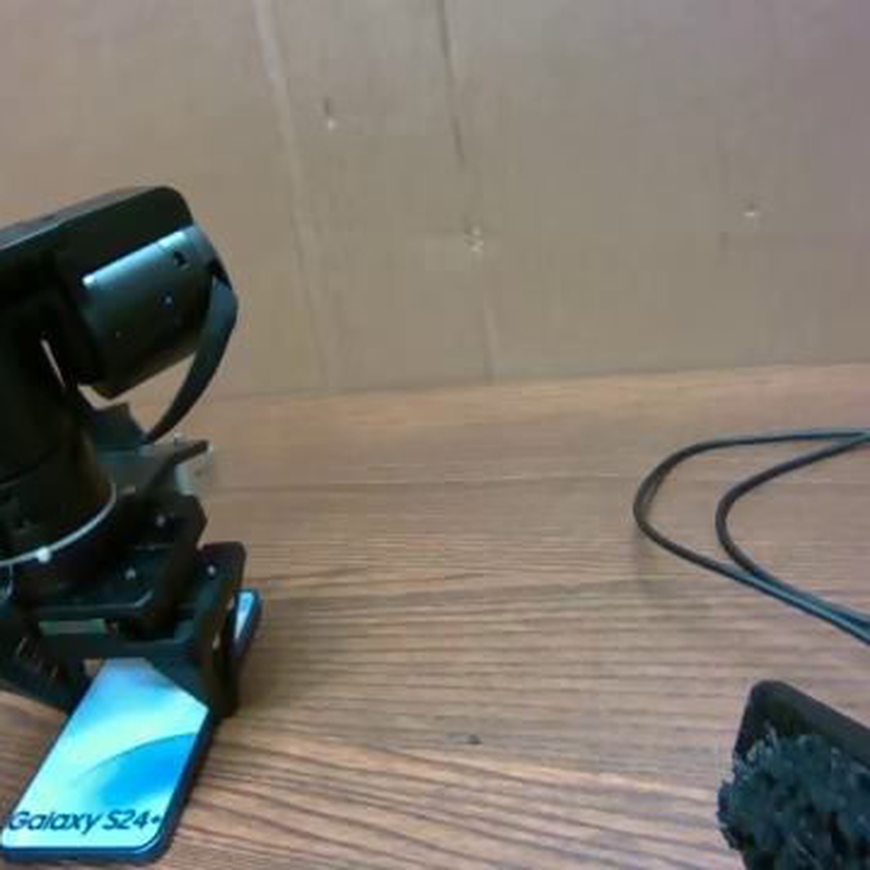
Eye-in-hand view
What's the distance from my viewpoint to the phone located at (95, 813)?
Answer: Close to 31.5 cm.
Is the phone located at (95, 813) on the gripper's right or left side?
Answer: Easy: left.
